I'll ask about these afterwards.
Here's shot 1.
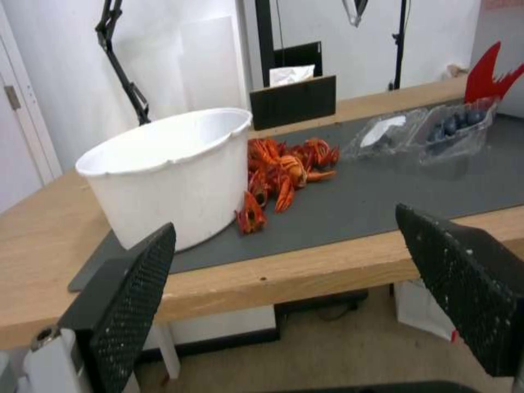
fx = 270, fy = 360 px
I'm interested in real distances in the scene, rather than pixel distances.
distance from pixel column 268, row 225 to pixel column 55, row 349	10.9 in.
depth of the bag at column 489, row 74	19.8 in.
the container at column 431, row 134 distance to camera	17.3 in.
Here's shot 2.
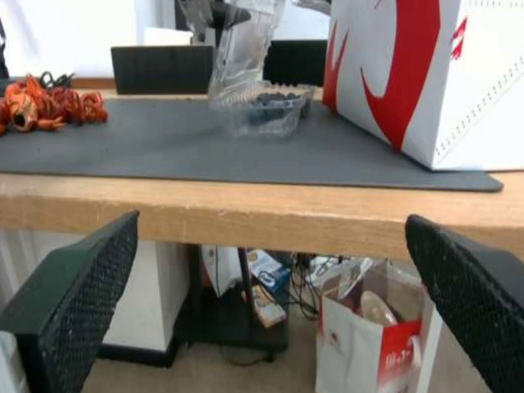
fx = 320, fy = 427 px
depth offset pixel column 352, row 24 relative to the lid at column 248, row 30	2.2 in.
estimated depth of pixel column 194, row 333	47.0 in.
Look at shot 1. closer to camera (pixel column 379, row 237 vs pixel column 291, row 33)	Pixel column 379, row 237.
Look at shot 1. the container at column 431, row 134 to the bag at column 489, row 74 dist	7.5 in.
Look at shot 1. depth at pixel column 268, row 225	13.1 in.
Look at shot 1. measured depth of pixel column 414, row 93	30.4 in.
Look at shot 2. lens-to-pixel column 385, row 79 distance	13.0 in.
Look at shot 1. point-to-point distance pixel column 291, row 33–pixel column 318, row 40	11.6 in.
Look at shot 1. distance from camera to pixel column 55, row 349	2.4 in.
